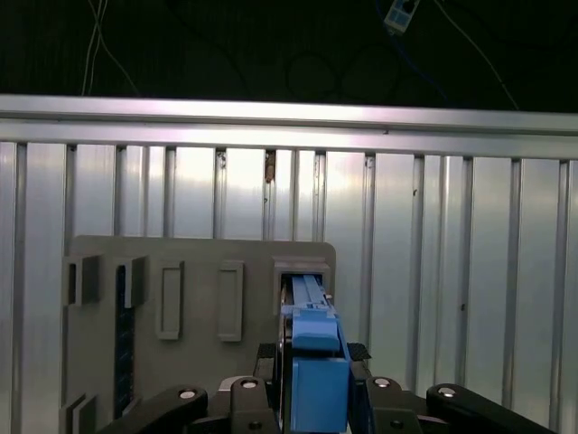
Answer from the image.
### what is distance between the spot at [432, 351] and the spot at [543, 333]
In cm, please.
9.4 centimeters.

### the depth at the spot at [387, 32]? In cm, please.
111.1 centimeters.

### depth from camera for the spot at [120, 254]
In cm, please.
27.8 centimeters.

